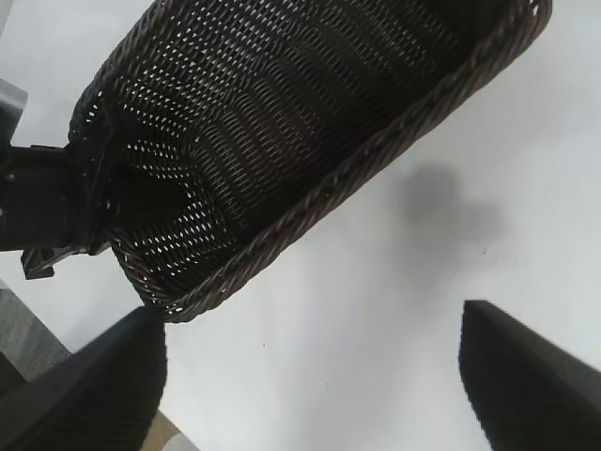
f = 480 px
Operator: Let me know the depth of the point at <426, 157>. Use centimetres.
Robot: ~33.9 cm
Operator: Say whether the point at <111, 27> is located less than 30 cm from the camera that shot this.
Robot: nope
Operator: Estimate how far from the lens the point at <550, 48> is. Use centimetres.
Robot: ~31.7 cm
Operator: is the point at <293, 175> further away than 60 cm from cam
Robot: nope
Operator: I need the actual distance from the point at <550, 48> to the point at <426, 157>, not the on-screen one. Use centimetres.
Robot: ~10.3 cm
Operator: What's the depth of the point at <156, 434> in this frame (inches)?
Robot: ~15.2 in
